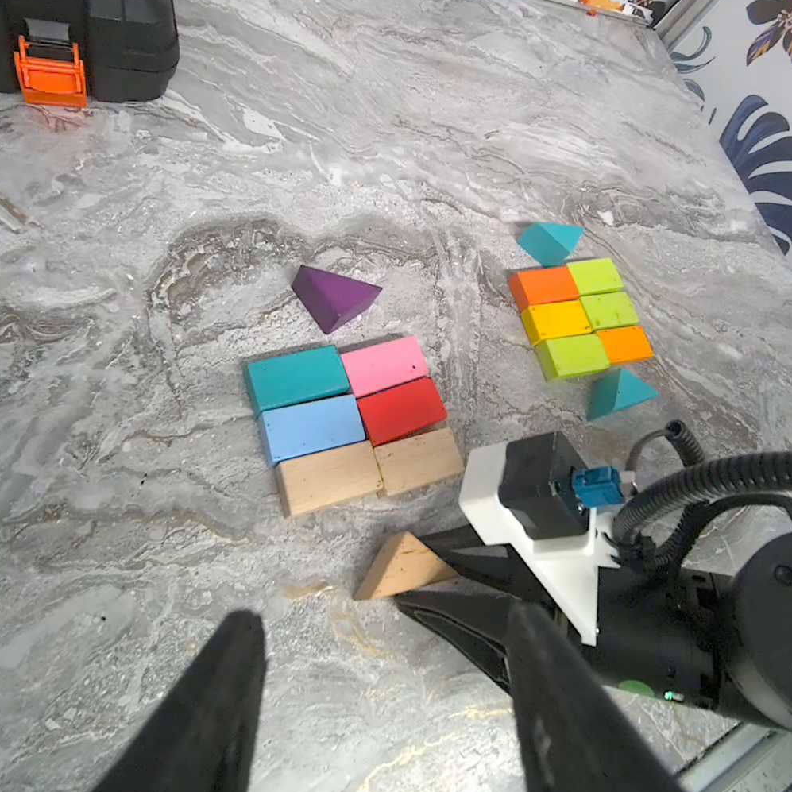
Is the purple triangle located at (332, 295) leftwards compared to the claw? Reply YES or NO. YES
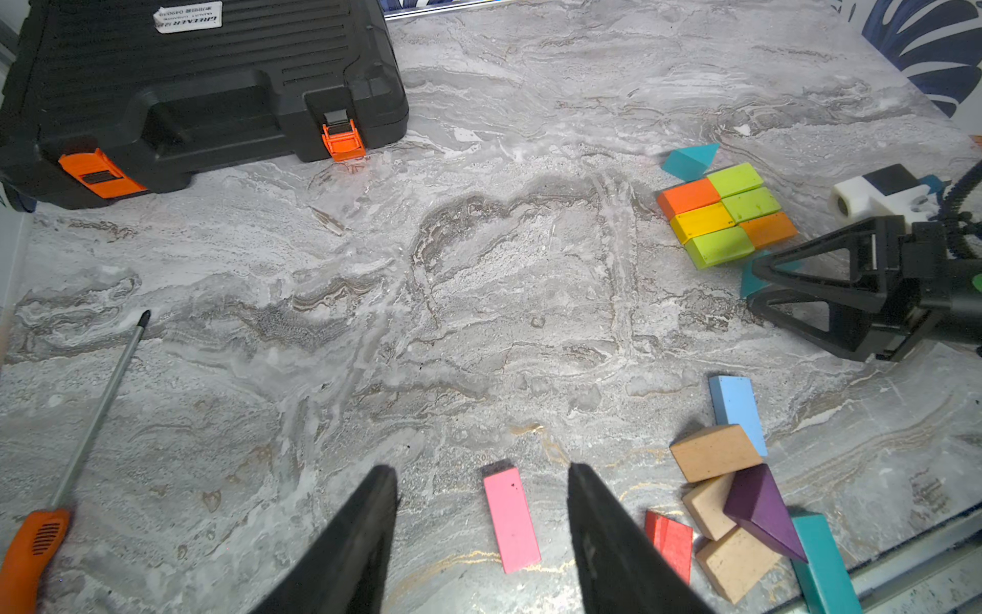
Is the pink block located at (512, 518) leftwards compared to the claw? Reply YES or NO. NO
